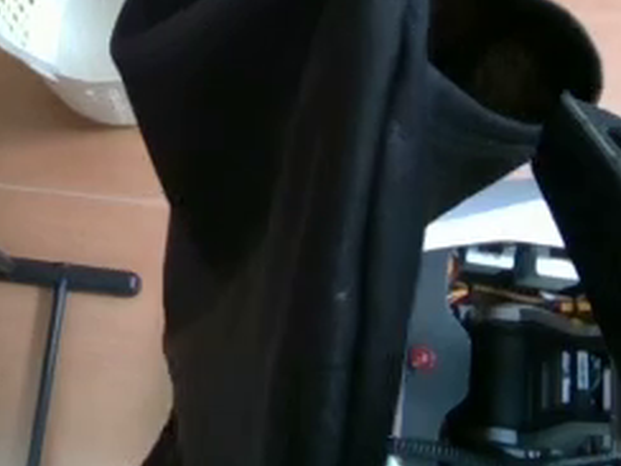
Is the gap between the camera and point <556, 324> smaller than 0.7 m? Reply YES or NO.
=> NO.
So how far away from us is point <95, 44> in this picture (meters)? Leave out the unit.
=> 1.34
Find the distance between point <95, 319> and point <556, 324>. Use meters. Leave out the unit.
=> 0.67
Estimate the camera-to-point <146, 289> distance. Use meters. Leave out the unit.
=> 1.30
